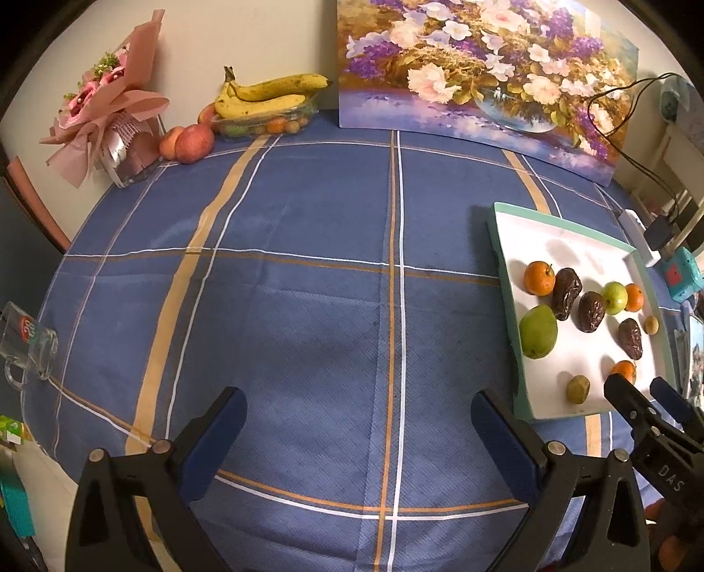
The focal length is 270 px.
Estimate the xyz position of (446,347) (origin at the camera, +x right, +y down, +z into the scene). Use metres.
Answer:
(0.075, 0.032, 0.215)

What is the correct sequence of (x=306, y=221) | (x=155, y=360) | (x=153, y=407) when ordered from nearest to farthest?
(x=153, y=407), (x=155, y=360), (x=306, y=221)

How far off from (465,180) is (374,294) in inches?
8.71

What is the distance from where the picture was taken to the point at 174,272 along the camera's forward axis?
254 millimetres

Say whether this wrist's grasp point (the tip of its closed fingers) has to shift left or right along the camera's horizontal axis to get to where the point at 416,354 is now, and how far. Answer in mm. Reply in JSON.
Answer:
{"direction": "right", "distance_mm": 50}

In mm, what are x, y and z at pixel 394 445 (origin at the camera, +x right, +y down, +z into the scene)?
(28, 100, 180)

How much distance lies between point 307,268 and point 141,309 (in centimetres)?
20.0

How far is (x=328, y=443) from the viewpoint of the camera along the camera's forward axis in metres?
0.181

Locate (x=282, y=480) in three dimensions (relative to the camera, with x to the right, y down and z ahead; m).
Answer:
(-0.055, 0.127, 0.166)

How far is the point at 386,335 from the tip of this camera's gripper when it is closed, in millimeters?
95

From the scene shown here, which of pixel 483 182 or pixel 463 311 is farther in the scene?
pixel 483 182

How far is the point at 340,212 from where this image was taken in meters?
0.286

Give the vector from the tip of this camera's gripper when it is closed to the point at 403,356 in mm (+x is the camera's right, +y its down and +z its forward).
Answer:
(39, 3, 83)

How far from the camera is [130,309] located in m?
0.233

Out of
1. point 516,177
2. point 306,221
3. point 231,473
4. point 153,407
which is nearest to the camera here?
point 231,473

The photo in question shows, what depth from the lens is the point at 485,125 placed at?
13.58 inches

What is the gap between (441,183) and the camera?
1.011 ft

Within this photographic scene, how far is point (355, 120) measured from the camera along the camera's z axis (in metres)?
0.375

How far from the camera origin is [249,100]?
349mm

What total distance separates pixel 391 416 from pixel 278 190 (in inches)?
11.20

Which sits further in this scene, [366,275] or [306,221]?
[306,221]

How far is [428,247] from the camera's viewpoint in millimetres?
263

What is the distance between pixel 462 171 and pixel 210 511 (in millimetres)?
477

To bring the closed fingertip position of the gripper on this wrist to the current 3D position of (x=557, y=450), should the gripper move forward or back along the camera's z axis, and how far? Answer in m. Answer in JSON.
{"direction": "back", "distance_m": 0.073}

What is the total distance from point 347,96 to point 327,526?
21.31 inches

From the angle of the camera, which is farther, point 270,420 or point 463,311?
point 463,311

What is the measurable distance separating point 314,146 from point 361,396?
1.178ft
